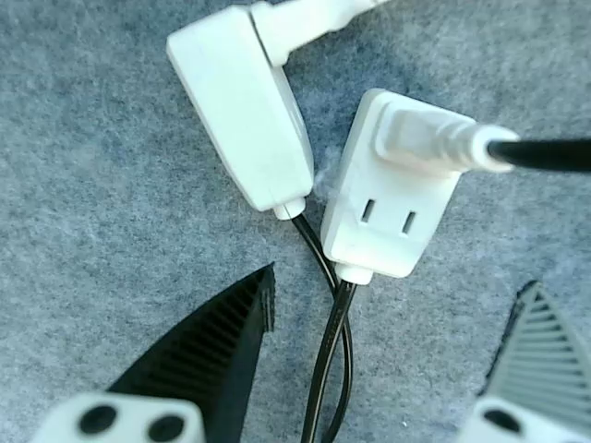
nearer the camera, the spot at (427, 355) or the spot at (391, 246)	spot at (391, 246)
closest to lens, the spot at (60, 350) or the white block at (245, 111)	white block at (245, 111)
the outlet socket at (388, 212) depth (centimeters)	12
the spot at (281, 287)/the spot at (261, 302) farther from lens	spot at (281, 287)
distance camera to the spot at (124, 285) (centimeters)	17
the spot at (193, 257) distance from viewpoint (centimeters)	16
